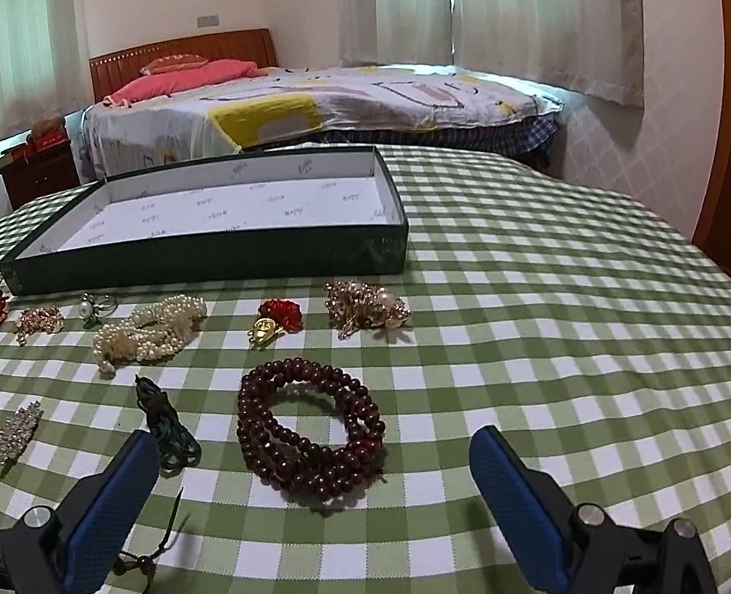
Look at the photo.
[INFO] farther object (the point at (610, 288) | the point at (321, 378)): The point at (610, 288)
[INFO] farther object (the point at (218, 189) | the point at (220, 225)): The point at (218, 189)
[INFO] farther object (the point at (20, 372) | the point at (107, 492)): The point at (20, 372)
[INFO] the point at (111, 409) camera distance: 152 mm
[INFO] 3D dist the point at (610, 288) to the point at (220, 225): 318 mm
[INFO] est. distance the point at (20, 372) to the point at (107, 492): 180 mm
